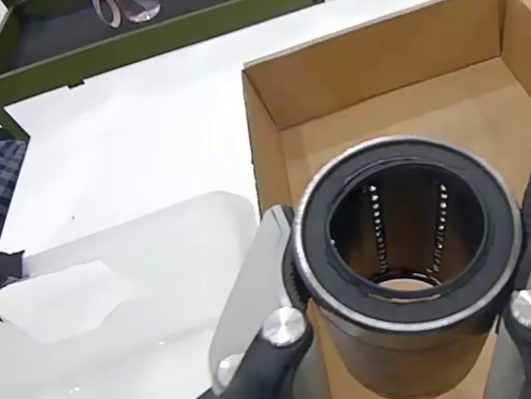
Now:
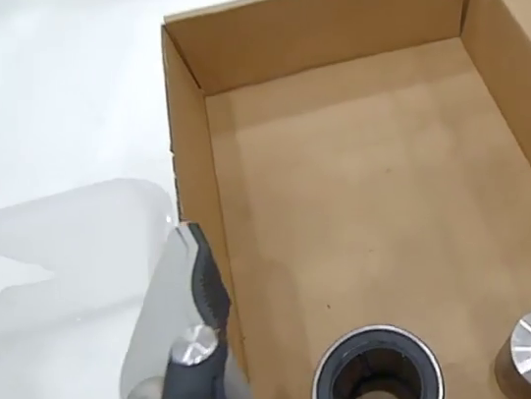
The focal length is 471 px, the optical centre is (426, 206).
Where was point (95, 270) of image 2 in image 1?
[184, 288]
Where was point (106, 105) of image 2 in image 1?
[186, 162]
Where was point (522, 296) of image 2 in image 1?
out of view
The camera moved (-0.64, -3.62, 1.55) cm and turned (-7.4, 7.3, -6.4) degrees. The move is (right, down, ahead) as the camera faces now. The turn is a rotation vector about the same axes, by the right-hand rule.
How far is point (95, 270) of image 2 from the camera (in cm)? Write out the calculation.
Match in image 1: (184, 288)
Lens distortion: too large to triangulate
Depth ≈ 23.2 cm
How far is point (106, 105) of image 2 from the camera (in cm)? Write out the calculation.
Match in image 1: (186, 162)
Lens distortion: too large to triangulate
Depth ≈ 34.3 cm
